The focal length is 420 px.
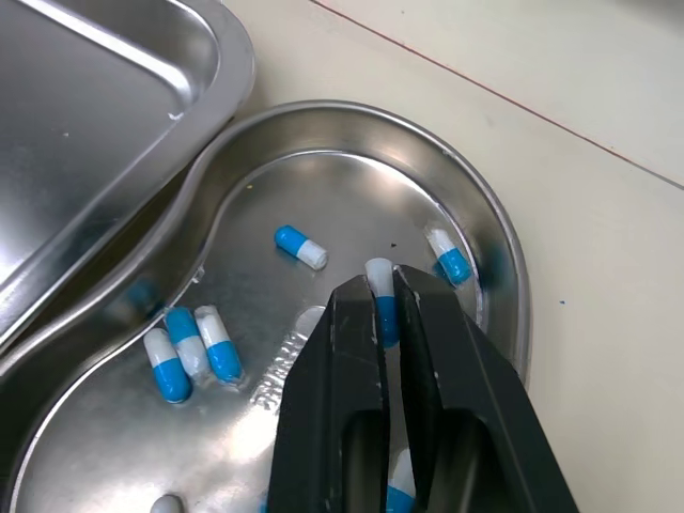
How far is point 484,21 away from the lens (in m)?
0.22

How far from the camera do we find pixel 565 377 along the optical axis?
13.4 centimetres

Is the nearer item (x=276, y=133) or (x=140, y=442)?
(x=140, y=442)

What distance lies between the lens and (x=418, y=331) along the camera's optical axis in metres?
0.07

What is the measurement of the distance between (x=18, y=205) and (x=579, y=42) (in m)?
0.27

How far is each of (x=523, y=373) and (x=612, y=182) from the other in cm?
11.3

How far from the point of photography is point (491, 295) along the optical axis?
0.445ft

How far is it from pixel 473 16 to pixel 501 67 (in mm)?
39

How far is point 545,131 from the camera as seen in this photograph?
0.19 metres

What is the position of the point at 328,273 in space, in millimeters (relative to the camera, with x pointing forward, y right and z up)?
(142, -5, -5)

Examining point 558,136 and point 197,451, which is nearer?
point 197,451

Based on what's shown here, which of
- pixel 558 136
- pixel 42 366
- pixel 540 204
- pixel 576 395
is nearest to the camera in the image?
pixel 42 366

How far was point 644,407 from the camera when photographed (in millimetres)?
133

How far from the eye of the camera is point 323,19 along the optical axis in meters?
0.20

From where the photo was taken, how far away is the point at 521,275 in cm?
13.0

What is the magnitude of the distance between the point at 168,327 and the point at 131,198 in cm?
3.9

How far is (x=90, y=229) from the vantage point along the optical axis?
11.3cm

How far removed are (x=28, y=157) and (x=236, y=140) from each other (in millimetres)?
78

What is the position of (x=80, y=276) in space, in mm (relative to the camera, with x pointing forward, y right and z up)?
(109, -69, -5)

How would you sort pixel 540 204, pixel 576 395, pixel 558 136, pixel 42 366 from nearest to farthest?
pixel 42 366
pixel 576 395
pixel 540 204
pixel 558 136

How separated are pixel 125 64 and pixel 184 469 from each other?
15.8 centimetres

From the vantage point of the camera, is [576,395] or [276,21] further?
[276,21]

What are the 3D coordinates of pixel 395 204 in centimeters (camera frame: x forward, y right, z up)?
(15.4, 1.9, 1.9)
